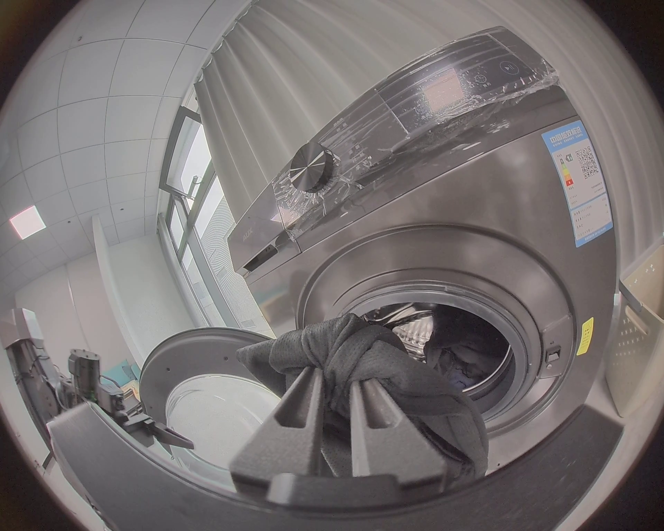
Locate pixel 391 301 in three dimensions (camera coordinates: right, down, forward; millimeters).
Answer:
(74, 44, 213)

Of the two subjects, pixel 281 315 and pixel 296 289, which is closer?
pixel 296 289

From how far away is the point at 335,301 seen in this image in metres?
0.27

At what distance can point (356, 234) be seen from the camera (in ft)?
0.68

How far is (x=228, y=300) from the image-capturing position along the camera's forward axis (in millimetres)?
2158

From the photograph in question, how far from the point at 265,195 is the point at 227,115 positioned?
1304 millimetres

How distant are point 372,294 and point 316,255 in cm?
9.3

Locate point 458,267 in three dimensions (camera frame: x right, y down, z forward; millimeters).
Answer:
(133, 1, 165)

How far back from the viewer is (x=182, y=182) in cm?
198.4

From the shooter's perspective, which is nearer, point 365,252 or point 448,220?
point 448,220

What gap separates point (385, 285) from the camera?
21.9 cm

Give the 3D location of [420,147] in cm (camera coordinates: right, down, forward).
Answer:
(8.1, -10.9, 13.7)

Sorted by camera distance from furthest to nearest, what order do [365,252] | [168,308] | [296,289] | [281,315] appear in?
[168,308], [281,315], [296,289], [365,252]

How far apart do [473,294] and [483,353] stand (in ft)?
0.79

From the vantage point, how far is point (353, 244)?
21.5 cm

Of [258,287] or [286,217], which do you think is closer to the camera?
[286,217]

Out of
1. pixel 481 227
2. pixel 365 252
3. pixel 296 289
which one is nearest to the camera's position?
pixel 481 227

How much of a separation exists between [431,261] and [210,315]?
3.31 metres

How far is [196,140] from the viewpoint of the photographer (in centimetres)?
153.6

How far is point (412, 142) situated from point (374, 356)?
0.17 meters

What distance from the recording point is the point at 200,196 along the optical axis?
5.775 feet

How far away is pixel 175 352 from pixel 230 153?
121.9 cm

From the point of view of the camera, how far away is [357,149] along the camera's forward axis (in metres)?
0.17
